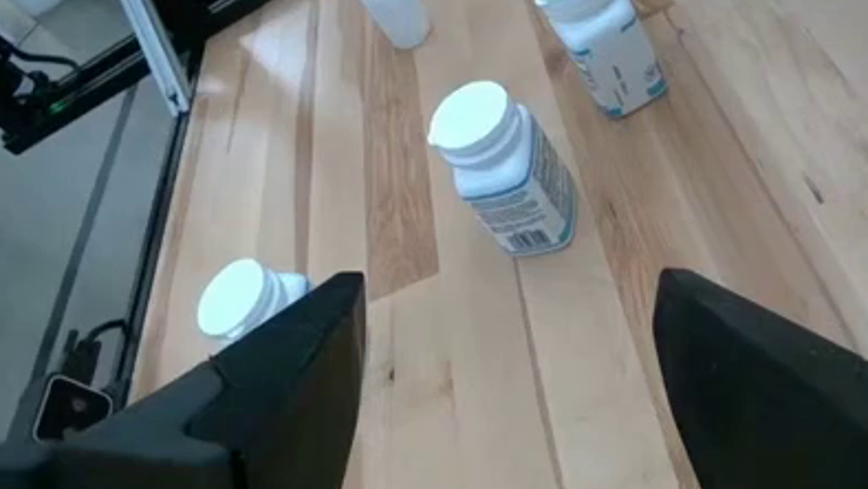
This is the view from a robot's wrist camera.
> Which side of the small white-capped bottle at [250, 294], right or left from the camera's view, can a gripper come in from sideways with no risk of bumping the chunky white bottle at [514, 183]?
left
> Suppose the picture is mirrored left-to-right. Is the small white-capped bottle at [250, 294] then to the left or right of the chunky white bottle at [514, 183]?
right
